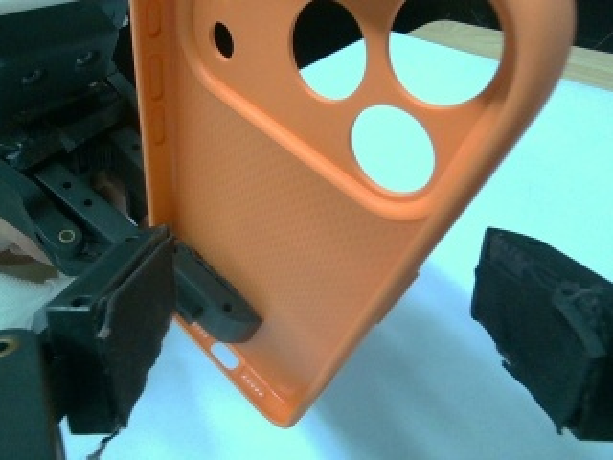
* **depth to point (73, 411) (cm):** 6.6
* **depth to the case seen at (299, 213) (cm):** 10.0
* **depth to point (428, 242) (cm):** 8.0
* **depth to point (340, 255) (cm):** 9.8
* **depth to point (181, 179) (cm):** 12.4
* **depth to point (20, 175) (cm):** 13.0
